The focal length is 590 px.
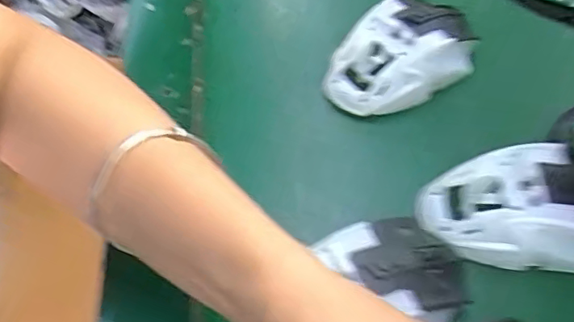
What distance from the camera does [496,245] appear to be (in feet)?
1.03

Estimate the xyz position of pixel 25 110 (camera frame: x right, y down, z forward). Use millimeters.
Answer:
(-121, -23, 270)

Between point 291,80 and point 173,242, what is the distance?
397 mm

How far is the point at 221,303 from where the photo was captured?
0.23 metres

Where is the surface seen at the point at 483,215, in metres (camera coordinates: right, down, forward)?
(0.105, 0.029, 0.314)

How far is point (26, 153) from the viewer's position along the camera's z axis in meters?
0.28

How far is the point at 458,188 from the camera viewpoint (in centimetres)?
33.3

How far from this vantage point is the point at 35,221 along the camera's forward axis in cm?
105.9

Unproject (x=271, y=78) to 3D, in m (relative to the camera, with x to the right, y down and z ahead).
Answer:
(-0.016, -0.086, 0.613)

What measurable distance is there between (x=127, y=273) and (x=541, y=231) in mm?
219

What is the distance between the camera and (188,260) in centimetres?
23.4

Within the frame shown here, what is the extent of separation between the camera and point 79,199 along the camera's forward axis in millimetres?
271

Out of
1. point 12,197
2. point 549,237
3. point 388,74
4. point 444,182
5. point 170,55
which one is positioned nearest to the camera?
point 549,237

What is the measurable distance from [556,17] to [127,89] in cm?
32.7

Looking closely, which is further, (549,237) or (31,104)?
(549,237)

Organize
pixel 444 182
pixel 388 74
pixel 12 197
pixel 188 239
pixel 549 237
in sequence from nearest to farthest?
pixel 188 239 → pixel 549 237 → pixel 444 182 → pixel 388 74 → pixel 12 197

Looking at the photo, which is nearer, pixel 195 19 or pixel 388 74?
pixel 388 74

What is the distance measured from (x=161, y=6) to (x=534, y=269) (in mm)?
312

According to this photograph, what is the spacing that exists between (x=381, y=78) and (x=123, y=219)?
7.59 inches

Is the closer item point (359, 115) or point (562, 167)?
point (562, 167)

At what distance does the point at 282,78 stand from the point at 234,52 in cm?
5.6

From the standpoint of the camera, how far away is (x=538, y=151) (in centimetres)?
32.7

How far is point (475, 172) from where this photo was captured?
0.33 metres
